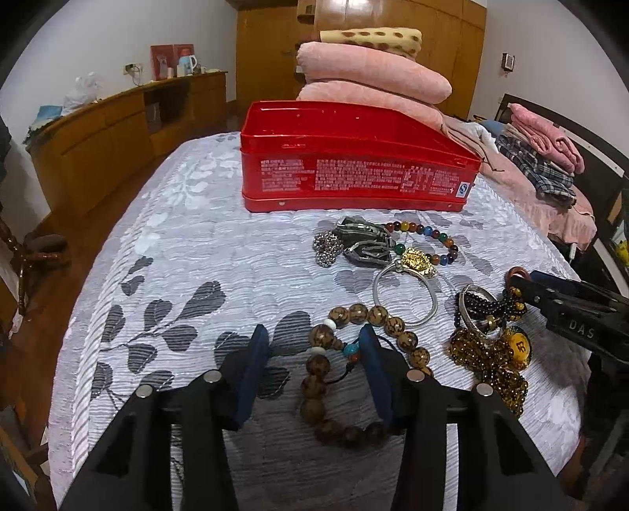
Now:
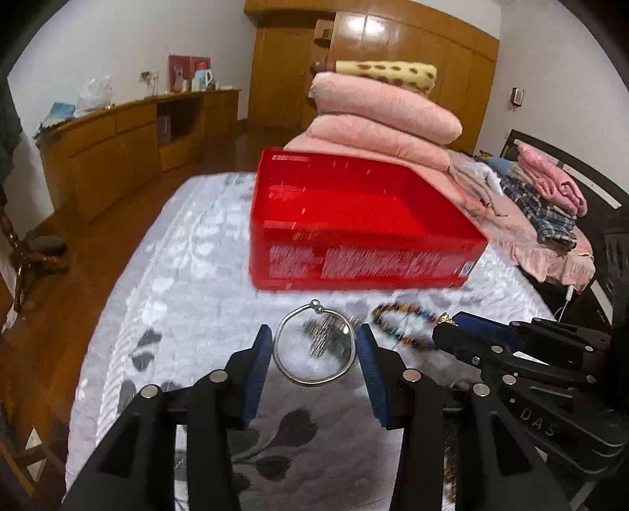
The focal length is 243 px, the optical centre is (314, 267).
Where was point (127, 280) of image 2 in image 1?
[122, 224]
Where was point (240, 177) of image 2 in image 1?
[231, 135]
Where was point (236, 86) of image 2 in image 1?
[222, 68]
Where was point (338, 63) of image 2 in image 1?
[322, 33]
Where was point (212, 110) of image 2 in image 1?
[200, 94]
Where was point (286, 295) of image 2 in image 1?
[280, 213]
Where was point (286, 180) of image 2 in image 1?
[277, 130]
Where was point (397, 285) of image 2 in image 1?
[393, 204]
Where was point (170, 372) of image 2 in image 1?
[159, 290]
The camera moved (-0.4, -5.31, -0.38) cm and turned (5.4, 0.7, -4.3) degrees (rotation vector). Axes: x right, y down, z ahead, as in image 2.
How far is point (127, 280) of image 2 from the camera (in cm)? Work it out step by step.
Match in image 1: (122, 224)
Lens distortion: too large to triangulate
Estimated depth: about 18.6 cm
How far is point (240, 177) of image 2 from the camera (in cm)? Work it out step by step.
Match in image 1: (231, 135)
Lens distortion: too large to triangulate
Estimated depth: about 39.6 cm
